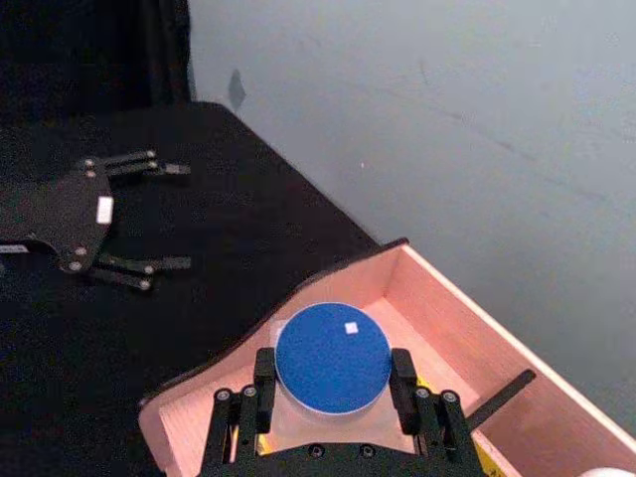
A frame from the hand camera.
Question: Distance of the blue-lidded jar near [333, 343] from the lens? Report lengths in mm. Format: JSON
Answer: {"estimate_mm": 156}

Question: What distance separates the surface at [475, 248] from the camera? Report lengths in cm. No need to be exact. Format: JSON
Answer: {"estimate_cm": 37}

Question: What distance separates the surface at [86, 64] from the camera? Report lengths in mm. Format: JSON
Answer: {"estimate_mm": 726}

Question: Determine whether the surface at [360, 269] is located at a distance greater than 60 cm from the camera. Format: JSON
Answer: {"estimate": false}

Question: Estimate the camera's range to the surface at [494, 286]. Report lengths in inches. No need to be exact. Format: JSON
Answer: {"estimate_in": 14}

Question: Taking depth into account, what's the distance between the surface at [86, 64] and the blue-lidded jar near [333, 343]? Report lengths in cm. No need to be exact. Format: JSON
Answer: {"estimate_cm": 81}

